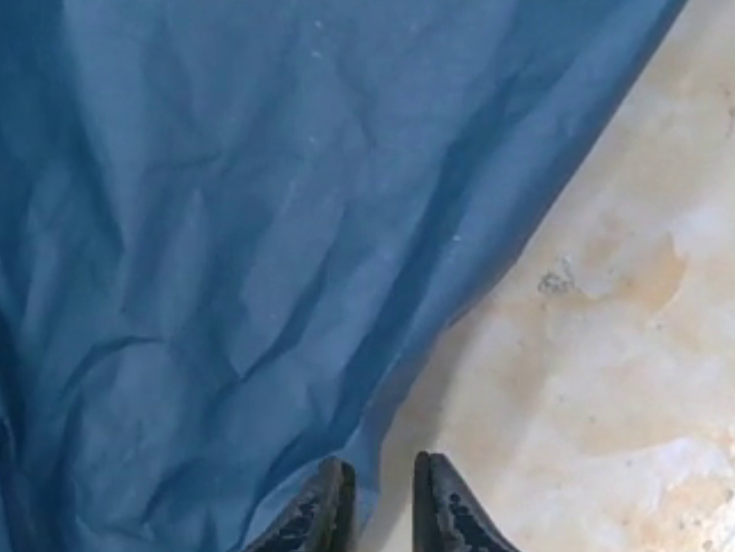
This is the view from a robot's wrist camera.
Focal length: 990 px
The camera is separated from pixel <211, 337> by 9.5 inches.
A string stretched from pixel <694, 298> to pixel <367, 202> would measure 3.8 inches.
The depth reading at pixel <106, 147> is 9.4 inches.
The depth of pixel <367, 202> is 8.9 inches.
